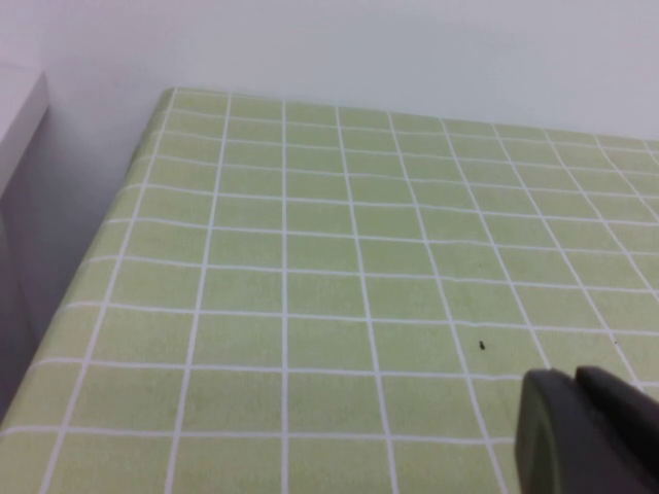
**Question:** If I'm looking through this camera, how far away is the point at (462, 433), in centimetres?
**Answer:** About 29.5 centimetres.

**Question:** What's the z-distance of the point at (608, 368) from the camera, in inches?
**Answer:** It's 13.5 inches away.

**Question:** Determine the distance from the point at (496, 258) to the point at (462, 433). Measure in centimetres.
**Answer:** Roughly 14.8 centimetres in a straight line.

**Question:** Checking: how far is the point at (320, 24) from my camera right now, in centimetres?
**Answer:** That's 50.8 centimetres.

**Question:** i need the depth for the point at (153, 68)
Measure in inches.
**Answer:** Estimated at 20.7 inches.

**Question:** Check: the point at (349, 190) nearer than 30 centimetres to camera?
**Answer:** No.

